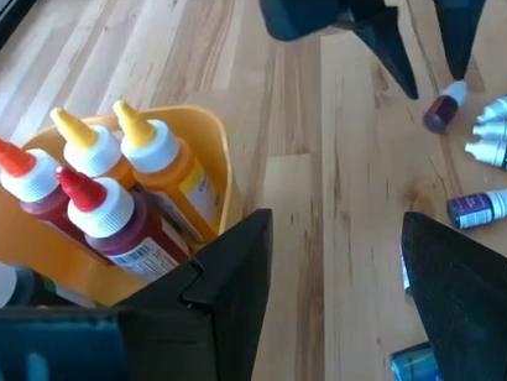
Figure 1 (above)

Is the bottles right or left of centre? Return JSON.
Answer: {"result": "right"}
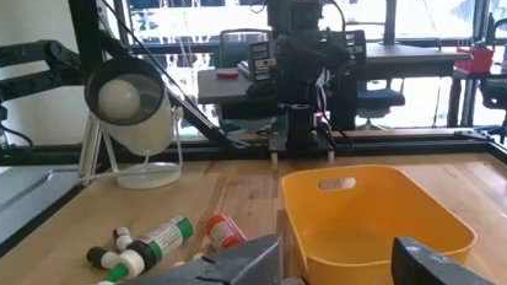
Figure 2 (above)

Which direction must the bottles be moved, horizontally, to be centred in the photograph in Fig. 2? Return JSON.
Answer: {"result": "right"}
